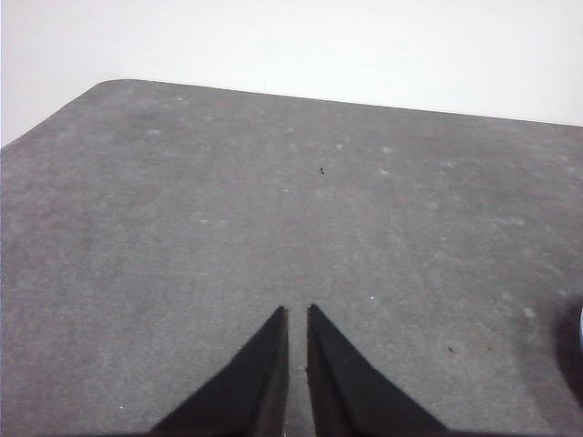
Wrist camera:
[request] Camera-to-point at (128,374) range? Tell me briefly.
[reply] Roughly 23.5 centimetres from the viewpoint.
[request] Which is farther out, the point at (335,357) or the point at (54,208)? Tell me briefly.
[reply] The point at (54,208) lies farther out.
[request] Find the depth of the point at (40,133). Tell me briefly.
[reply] Roughly 48.7 centimetres from the viewpoint.
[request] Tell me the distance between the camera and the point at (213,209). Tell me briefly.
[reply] Maybe 38.8 centimetres.
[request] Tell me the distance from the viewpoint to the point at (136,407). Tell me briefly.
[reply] Its depth is about 22.0 centimetres.
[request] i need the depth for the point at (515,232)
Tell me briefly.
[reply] About 41.1 centimetres.
